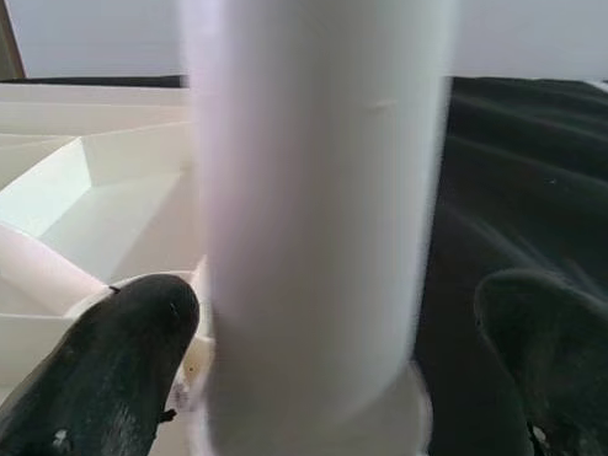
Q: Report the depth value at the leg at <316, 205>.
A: The leg at <316, 205> appears at a camera distance of 2.8 in.
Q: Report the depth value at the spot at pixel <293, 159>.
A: The spot at pixel <293, 159> appears at a camera distance of 2.7 in.
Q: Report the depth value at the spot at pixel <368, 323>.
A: The spot at pixel <368, 323> appears at a camera distance of 3.0 in.
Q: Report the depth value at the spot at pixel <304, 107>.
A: The spot at pixel <304, 107> appears at a camera distance of 2.6 in.
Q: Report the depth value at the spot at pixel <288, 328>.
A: The spot at pixel <288, 328> appears at a camera distance of 3.1 in.
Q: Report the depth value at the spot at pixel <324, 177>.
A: The spot at pixel <324, 177> appears at a camera distance of 2.7 in.
